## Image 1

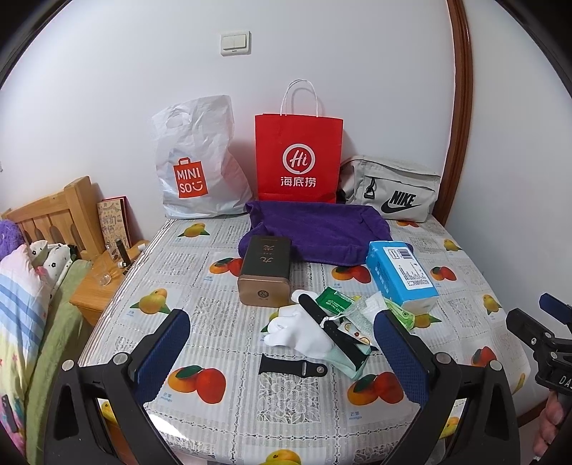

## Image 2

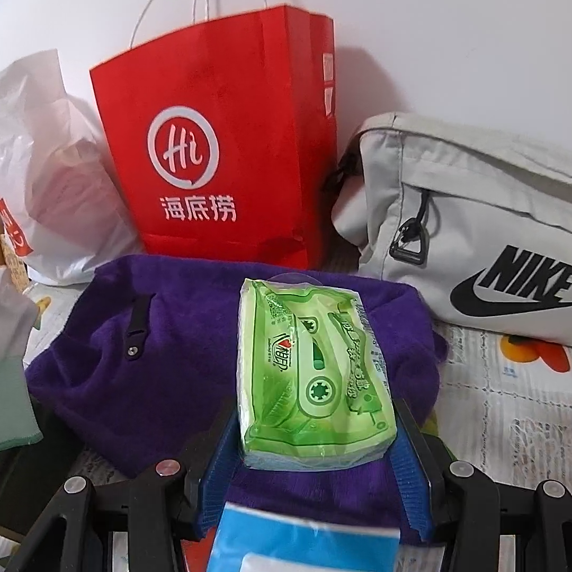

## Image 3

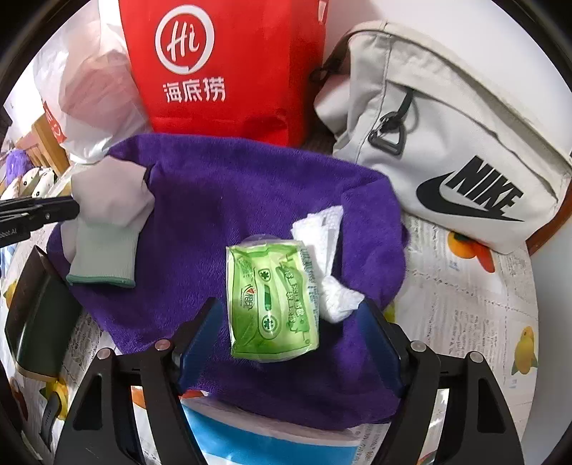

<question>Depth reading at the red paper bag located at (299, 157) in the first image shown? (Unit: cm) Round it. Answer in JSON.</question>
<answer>{"estimate_cm": 54}</answer>
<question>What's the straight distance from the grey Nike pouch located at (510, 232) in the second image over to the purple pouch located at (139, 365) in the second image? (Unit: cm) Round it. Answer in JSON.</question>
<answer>{"estimate_cm": 34}</answer>
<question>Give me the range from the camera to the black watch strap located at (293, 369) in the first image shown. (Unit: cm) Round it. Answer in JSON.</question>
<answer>{"estimate_cm": 27}</answer>
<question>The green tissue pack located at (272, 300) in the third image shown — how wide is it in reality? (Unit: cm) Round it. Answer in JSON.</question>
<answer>{"estimate_cm": 5}</answer>
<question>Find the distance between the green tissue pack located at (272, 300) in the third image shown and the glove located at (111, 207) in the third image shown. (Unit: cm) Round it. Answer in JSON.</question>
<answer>{"estimate_cm": 17}</answer>
